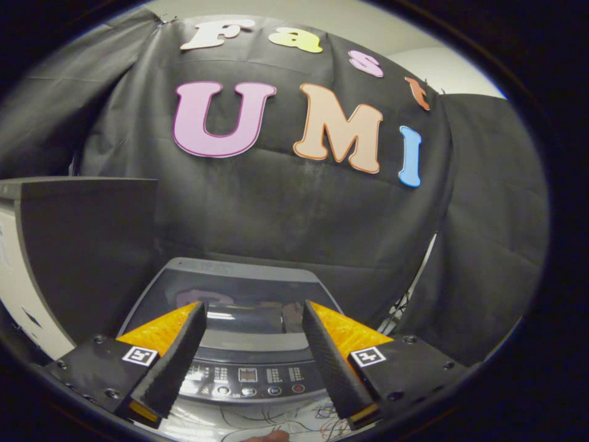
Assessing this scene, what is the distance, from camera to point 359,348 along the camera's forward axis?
0.08 m

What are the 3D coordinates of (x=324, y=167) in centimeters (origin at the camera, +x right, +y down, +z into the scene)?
(9.5, -18.5, 59.5)

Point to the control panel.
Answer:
[247,376]

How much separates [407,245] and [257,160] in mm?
713

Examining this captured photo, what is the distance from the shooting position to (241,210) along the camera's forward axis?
0.57m

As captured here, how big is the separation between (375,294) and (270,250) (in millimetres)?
553

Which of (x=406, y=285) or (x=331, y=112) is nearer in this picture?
(x=331, y=112)

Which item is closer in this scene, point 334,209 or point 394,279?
point 334,209

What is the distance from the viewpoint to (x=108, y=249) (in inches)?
7.76

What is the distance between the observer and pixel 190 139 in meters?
0.49

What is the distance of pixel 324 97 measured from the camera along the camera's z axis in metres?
0.51

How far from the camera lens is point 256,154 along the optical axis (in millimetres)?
539

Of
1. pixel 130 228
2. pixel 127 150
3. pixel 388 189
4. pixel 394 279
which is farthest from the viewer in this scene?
pixel 394 279

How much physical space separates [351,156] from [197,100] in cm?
52.1

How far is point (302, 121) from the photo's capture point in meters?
0.54

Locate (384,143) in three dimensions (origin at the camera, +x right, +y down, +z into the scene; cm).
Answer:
(33.7, -32.0, 63.0)

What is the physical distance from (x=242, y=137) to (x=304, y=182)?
0.23 metres

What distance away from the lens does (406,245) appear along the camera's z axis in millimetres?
772

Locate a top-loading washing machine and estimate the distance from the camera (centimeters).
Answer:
(238,279), 40.7 centimeters

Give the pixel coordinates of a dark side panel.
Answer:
(72, 258)
